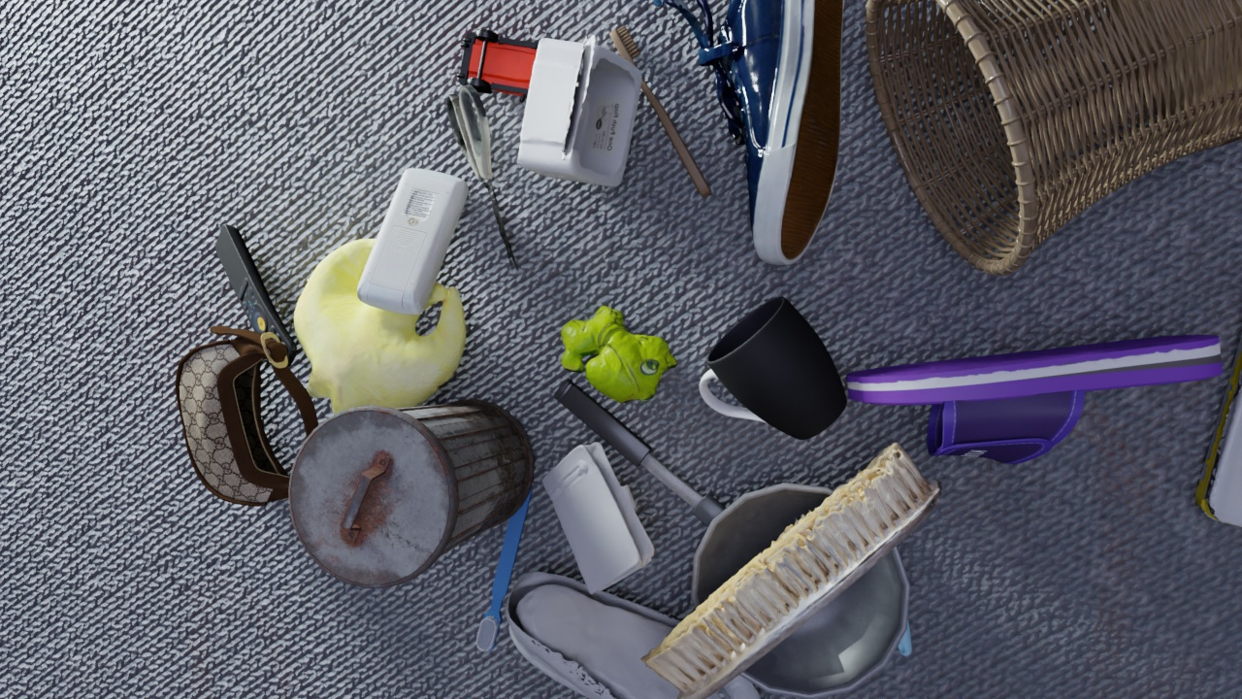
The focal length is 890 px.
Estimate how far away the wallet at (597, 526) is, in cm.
77.2
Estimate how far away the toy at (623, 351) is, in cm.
77.8
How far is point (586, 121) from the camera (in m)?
0.655
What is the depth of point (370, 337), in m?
0.773
